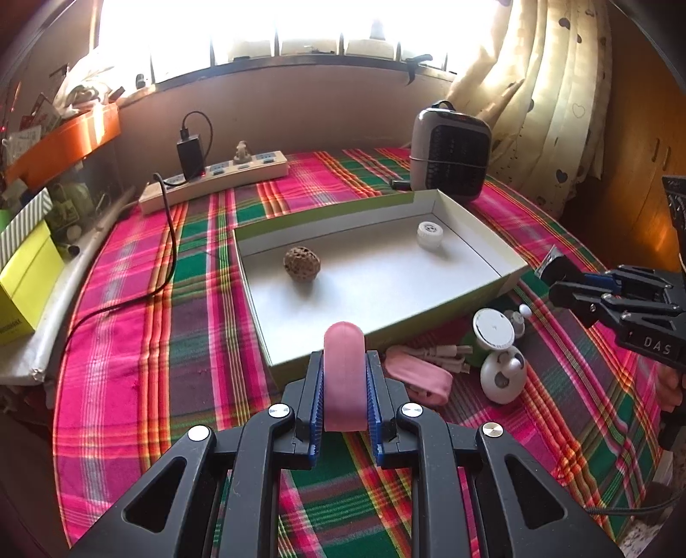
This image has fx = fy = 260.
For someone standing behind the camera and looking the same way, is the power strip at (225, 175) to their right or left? Left
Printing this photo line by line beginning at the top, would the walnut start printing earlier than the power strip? No
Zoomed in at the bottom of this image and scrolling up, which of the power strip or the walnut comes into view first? The walnut
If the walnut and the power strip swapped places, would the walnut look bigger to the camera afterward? No
